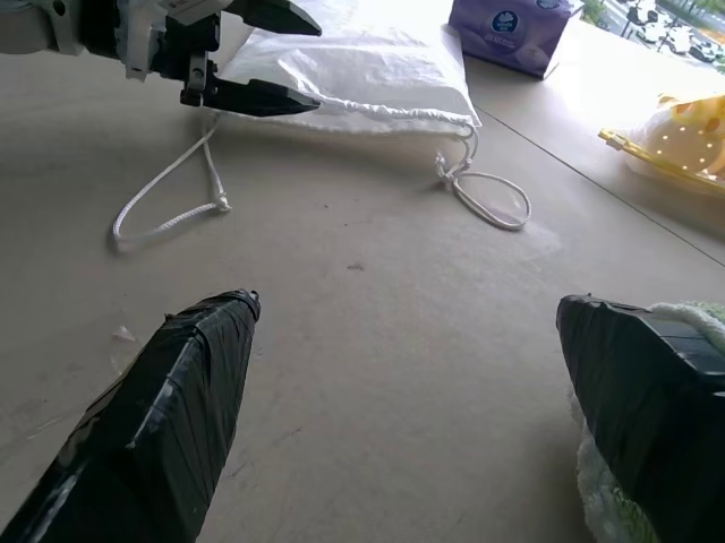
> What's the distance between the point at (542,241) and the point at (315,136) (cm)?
17.1
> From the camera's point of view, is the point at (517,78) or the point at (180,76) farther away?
point at (517,78)
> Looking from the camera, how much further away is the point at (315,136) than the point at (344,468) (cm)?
16.2
